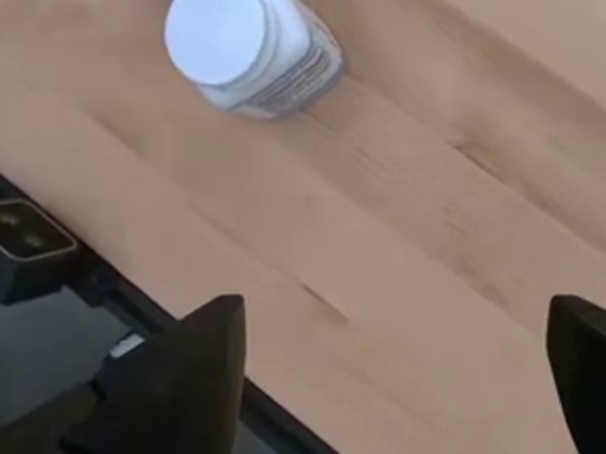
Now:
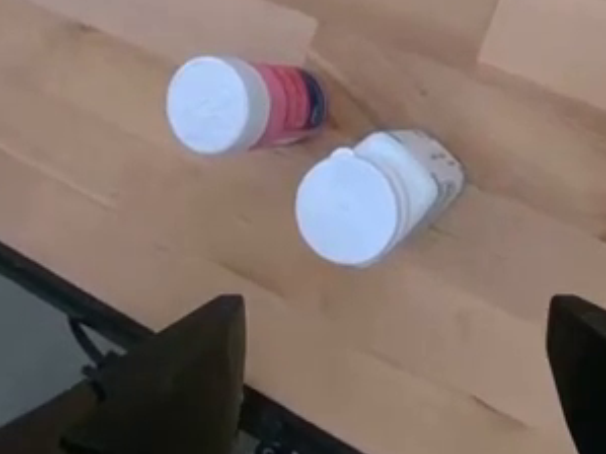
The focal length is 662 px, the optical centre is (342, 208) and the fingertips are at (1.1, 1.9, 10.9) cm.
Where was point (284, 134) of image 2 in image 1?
out of view
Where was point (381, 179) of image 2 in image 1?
[257, 3]
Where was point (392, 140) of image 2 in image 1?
out of view
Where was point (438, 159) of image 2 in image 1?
[321, 31]
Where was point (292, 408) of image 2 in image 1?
[123, 271]
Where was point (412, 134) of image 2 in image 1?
[302, 3]
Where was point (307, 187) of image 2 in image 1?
out of view
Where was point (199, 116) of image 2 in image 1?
out of view
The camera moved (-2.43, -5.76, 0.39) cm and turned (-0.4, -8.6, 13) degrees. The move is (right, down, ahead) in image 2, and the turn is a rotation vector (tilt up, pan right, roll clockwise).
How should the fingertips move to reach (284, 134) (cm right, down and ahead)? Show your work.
Match in image 1: out of view, so can't triangulate
Depth ≈ 28.8 cm
Right of the camera = (x − centre x) × depth ÷ focal length = (284 − 342) × 28.8 ÷ 662 = -2.5 cm
Down from the camera = (y − centre y) × depth ÷ focal length = (134 − 208) × 28.8 ÷ 662 = -3.2 cm
From the fingertips = (right, down, depth) − fingertips = (-2.5, -3.2, 28.8) − (1.1, 1.9, 10.9) = (-3.6, -5.1, 17.9) cm
Between the fingers? no
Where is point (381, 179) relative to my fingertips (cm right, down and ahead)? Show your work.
Match in image 1: (257, 3)
Lens distortion: small
With the camera's turn undone = (257, 3) rotated by (0.4, 8.6, -13) degrees = (312, 14)
Parallax in y = 14 − 179 = -165 px
Pixels from centre = 14 − 208 = -194 px
Depth = (focal length × move down − pixels from centre × move ahead) ÷ parallax = (662 × (-5.76) − (-194) × 0.39) ÷ (-165) = (-3813.12 − (-75.66)) ÷ (-165) = -3737.46 ÷ (-165) = 22.7 cm
Right of the camera = (x − centre x) × depth ÷ focal length = (381 − 342) × 22.7 ÷ 662 = 1.3 cm
Down from the camera = (y − centre y) × depth ÷ focal length = (179 − 208) × 22.7 ÷ 662 = -1.0 cm
From the fingertips = (right, down, depth) − fingertips = (1.3, -1.0, 22.7) − (1.1, 1.9, 10.9) = (0.2, -2.9, 11.8) cm
Between the fingers? no
